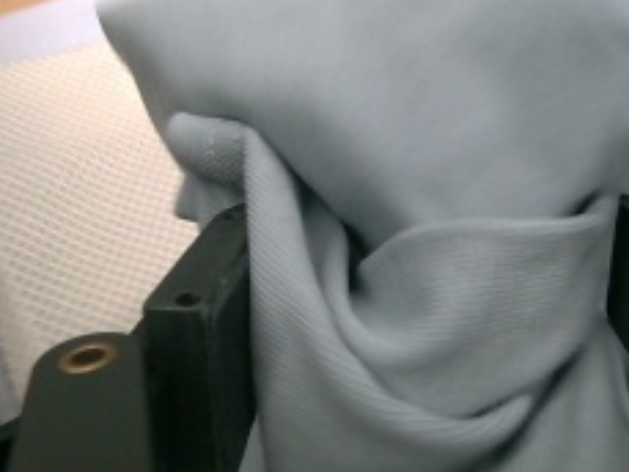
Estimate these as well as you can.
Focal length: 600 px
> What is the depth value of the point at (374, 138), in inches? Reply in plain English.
The camera sees the point at (374, 138) at a depth of 3.4 inches.
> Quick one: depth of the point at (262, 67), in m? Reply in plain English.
The distance from the camera to the point at (262, 67) is 0.091 meters.
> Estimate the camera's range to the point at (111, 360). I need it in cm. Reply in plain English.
The camera sees the point at (111, 360) at a depth of 7.1 centimeters.
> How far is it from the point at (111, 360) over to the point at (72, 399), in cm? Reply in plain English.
The 3D distance between the point at (111, 360) and the point at (72, 399) comes to 0.6 centimeters.
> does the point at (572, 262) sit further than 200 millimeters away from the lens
No
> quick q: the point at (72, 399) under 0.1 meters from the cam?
Yes
